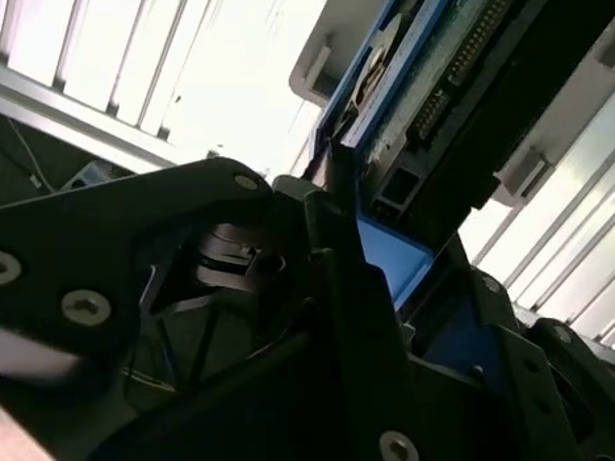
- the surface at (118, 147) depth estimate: 41.5 cm
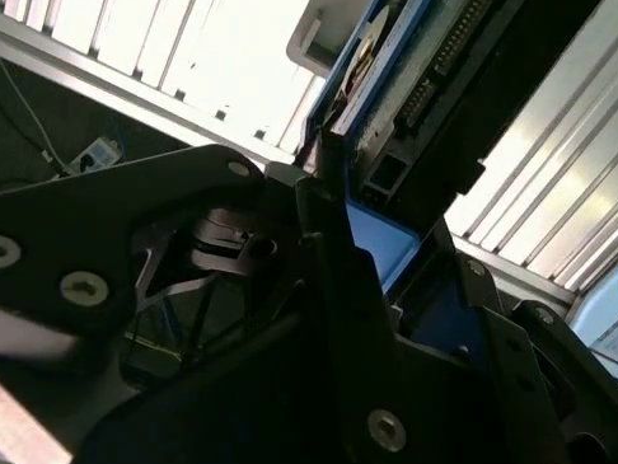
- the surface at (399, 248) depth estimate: 12.2 cm
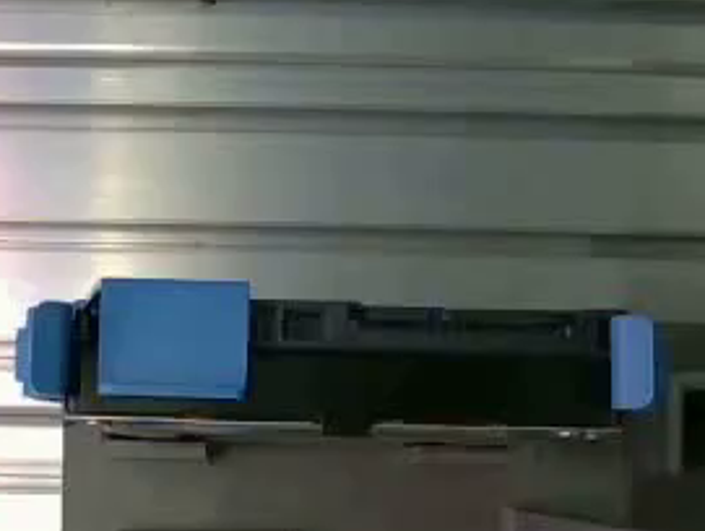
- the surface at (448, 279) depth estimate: 34.8 cm
